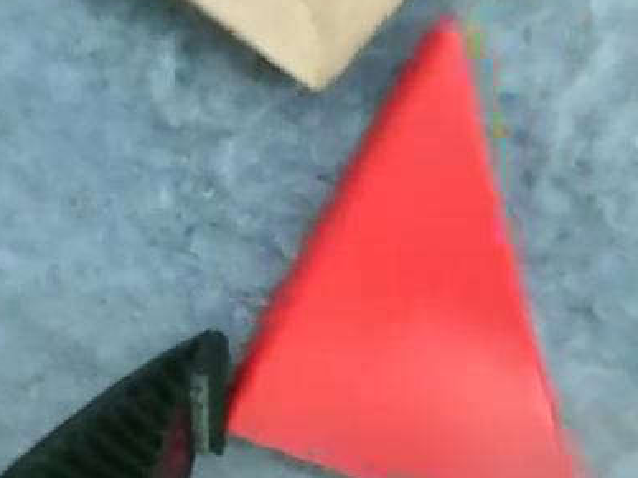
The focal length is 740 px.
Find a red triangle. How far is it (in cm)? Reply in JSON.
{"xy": [393, 373], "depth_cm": 11.0}
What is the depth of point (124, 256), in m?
0.11
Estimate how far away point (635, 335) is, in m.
0.12
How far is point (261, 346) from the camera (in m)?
0.11
